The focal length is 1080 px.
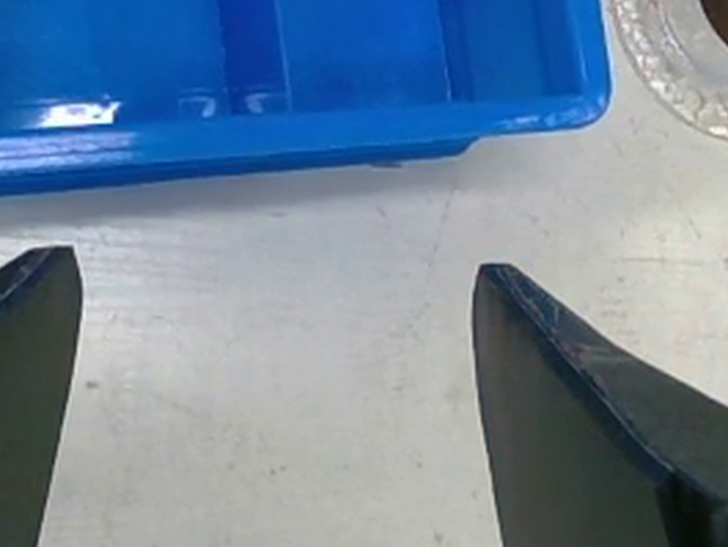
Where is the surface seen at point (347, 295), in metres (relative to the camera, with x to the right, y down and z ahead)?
(-0.006, 0.007, 0.371)

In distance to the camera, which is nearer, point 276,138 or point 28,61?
point 276,138

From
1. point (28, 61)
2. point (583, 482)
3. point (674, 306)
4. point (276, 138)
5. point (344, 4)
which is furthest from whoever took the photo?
point (674, 306)

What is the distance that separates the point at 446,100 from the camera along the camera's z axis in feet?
1.25

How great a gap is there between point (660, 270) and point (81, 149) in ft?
0.79

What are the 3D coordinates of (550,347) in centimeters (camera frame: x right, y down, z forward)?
(1.8, 0.7, 11.0)

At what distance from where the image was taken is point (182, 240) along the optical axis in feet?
1.15

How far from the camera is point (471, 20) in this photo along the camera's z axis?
0.36 meters

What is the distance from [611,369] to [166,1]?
10.88 inches

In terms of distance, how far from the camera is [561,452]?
0.10m

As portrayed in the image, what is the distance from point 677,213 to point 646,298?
36 millimetres

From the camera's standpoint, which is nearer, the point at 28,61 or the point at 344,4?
the point at 28,61

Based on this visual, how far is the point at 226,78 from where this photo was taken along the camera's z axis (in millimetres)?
353

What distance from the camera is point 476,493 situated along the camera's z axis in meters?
0.38

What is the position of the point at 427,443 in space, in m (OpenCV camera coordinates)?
(0.021, 0.057, 0.378)

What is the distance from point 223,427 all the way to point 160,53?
0.403 ft

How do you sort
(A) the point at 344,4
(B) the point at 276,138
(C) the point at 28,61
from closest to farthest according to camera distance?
(B) the point at 276,138 → (C) the point at 28,61 → (A) the point at 344,4

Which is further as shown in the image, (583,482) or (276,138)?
(276,138)

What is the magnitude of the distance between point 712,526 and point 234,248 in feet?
0.98

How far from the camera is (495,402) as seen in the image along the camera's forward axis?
13.7cm

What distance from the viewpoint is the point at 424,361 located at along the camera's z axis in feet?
1.25

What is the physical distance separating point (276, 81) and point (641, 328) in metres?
0.18

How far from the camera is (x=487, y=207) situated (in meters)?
0.39
